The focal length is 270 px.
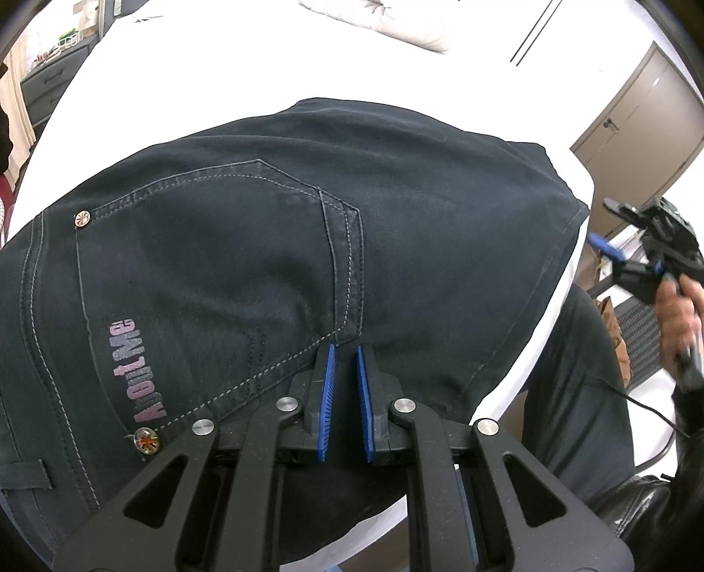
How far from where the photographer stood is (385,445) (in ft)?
0.230

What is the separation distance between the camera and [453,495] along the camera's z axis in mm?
46

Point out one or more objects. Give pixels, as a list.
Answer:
- metal rivet (82, 218)
- dark shiny sleeve (691, 417)
- white bed (219, 79)
- black pants (307, 246)
- pale printed word (138, 367)
- back pocket (206, 281)
